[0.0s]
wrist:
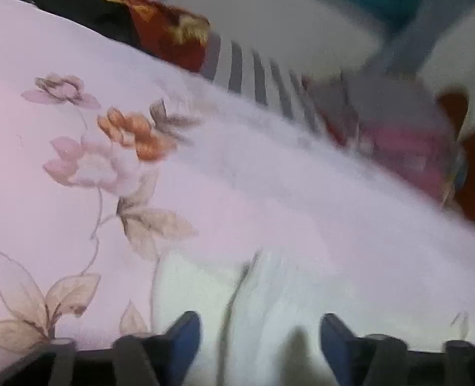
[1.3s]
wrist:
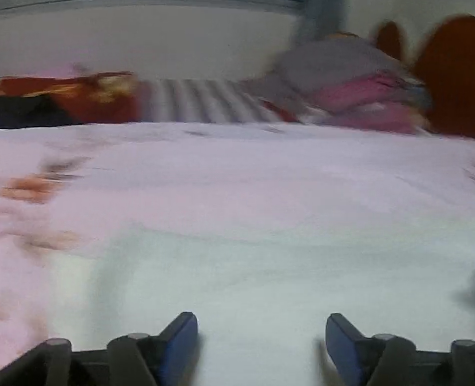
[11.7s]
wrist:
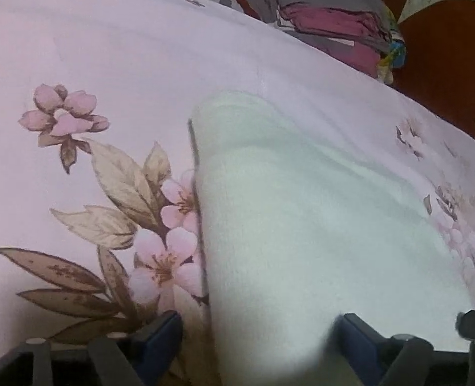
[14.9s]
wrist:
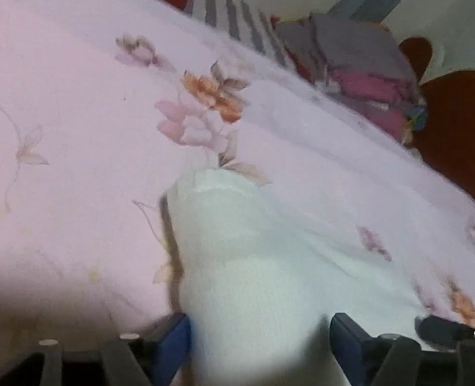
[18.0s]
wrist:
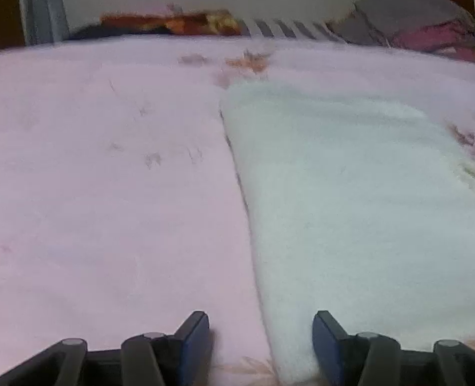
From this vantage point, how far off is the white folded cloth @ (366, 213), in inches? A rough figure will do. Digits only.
8
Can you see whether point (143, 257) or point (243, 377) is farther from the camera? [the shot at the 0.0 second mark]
point (143, 257)
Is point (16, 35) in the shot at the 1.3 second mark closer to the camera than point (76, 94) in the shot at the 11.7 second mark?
no
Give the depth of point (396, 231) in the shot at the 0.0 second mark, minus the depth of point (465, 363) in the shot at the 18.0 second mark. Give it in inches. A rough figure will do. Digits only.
11
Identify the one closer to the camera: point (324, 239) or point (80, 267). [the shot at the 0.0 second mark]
point (80, 267)
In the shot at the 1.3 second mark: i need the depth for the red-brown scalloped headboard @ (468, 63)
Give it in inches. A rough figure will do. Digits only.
48
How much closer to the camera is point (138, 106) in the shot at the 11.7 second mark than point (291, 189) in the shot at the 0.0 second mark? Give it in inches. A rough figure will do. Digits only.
3
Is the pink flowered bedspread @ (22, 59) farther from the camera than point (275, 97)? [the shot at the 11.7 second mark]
no
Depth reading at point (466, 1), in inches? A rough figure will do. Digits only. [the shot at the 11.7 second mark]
44
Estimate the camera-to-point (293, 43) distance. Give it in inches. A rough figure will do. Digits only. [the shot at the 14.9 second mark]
58
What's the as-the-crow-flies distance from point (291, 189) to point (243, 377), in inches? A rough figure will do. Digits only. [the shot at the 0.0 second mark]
7
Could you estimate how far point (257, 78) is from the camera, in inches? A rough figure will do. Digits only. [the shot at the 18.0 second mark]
16
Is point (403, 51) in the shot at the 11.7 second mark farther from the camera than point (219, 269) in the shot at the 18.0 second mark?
yes
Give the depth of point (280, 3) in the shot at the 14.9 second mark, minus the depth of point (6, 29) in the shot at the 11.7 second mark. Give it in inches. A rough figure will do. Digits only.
57
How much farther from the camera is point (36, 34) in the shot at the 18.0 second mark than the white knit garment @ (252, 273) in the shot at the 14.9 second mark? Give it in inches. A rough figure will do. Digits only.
53
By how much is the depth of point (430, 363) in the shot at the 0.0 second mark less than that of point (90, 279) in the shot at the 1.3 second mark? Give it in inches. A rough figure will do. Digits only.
5
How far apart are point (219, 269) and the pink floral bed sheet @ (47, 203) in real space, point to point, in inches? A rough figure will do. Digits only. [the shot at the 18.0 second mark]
5
